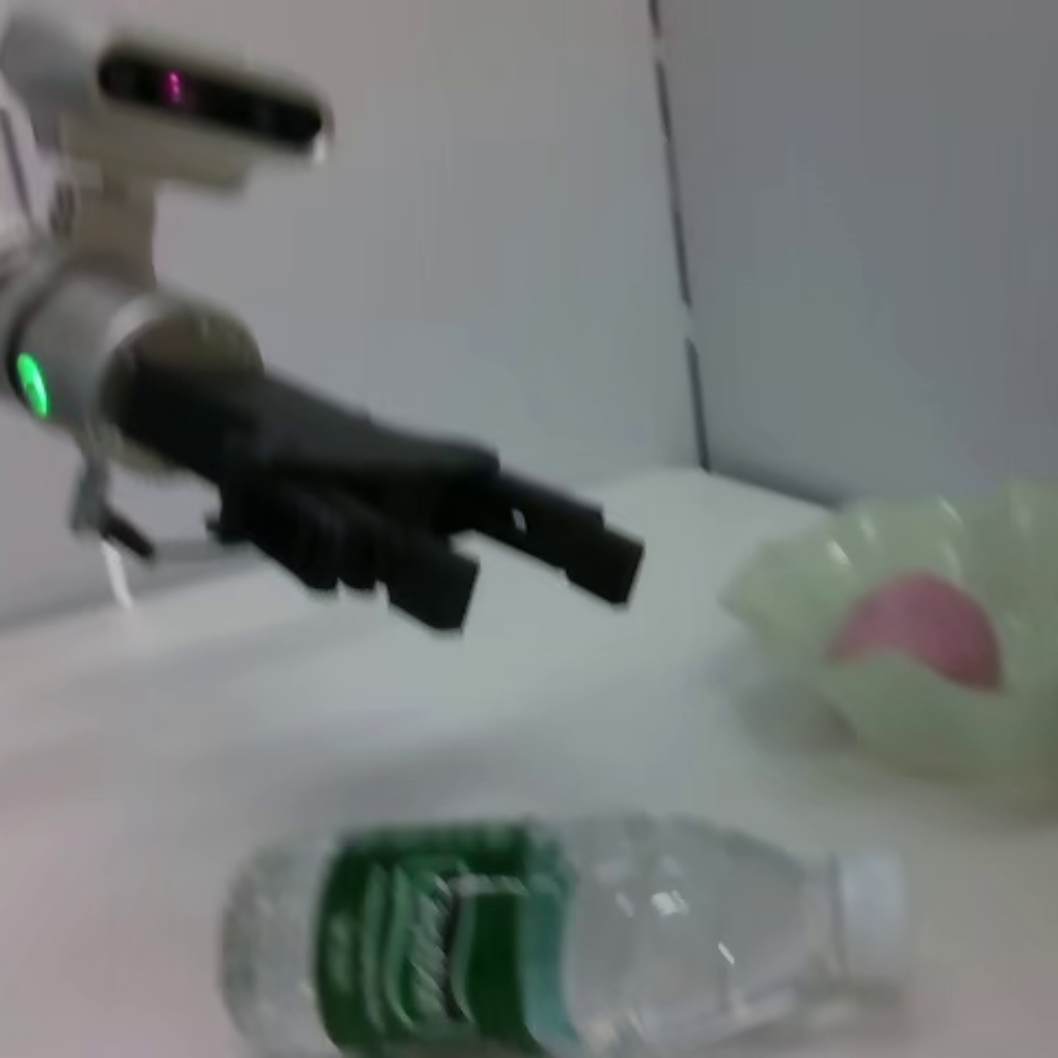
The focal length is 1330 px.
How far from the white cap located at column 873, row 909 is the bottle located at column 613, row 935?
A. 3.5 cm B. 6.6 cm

B.

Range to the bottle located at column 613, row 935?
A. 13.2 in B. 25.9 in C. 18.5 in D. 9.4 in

A.

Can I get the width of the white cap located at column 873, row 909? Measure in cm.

1.7 cm

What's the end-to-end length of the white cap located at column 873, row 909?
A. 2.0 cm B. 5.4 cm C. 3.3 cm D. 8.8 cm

C.

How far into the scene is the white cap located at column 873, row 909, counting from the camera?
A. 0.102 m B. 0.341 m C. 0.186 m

B.

